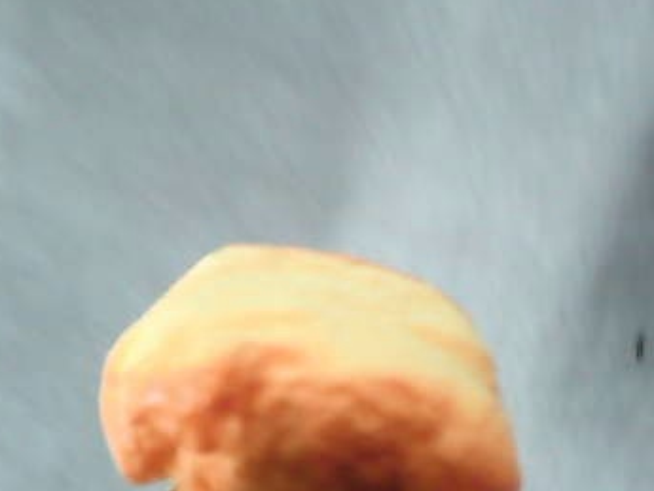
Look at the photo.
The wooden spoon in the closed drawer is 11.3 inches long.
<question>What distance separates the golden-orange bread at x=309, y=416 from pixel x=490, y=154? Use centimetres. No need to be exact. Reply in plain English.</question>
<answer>The Euclidean distance from the golden-orange bread at x=309, y=416 to pixel x=490, y=154 measures 20 cm.</answer>
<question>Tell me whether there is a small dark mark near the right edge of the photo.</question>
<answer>Yes, there is a small dark mark near the right edge.</answer>
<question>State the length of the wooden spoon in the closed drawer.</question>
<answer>11.3 inches</answer>
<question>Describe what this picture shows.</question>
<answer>A rounded, golden-orange object that looks like a piece of bread is seen close up against a blurry grey surface.</answer>
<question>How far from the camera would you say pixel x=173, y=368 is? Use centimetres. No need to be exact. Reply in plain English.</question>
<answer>The camera depth at pixel x=173, y=368 is 8 cm.</answer>
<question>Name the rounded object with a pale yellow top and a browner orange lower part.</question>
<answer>what looks like a piece of bread</answer>
